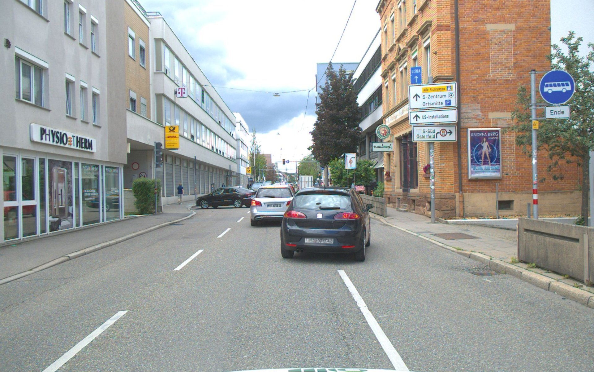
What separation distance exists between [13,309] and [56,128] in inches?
429

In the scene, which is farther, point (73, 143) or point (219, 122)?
point (219, 122)

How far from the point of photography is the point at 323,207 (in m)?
9.91

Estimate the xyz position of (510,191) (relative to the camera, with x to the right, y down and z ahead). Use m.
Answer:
(8.13, 0.30, 19.44)

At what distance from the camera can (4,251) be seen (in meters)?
12.2

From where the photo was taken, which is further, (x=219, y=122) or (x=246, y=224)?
(x=219, y=122)

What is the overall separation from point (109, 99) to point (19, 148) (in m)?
7.98

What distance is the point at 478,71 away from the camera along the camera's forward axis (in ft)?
63.7

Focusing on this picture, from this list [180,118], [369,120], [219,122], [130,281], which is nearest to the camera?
[130,281]

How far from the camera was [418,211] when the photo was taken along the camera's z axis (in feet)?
73.6

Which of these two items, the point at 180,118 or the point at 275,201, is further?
the point at 180,118

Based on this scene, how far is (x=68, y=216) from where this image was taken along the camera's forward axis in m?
17.8

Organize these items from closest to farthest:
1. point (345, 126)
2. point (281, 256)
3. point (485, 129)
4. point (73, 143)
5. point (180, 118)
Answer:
point (281, 256) < point (73, 143) < point (485, 129) < point (180, 118) < point (345, 126)

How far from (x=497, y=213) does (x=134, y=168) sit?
27.1 metres

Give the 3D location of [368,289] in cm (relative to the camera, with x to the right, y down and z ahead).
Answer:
(100, 151, 744)

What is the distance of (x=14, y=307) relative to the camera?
23.4ft

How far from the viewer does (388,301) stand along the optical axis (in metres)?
6.72

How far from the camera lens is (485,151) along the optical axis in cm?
1931

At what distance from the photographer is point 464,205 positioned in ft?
62.8

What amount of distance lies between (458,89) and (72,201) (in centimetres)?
1473

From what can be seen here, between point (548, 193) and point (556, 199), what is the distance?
376mm

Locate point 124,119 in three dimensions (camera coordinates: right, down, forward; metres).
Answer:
(-8.41, -2.88, 23.73)

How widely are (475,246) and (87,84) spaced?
15.3 m
